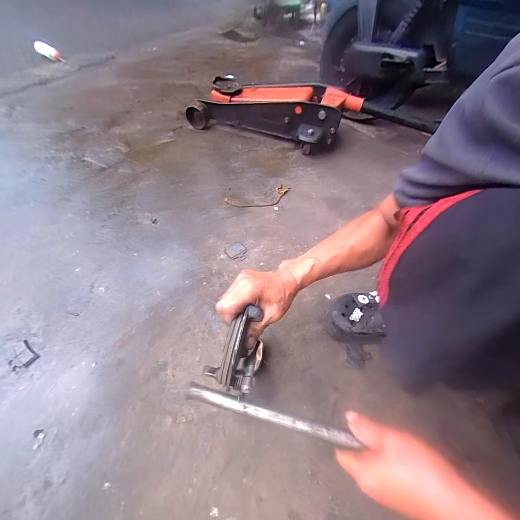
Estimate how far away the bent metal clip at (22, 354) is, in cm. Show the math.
Opposite edges: (11, 368), (34, 349)
Actual size ≈ 5.7 cm
Size in pixels = √((34 - 11)² + (368 - 349)²) = 30 px
Focal length ≈ 240 px
Depth = focal length · actual size / size in pixels = 240 · 5.7 / 30 = 45.6 cm
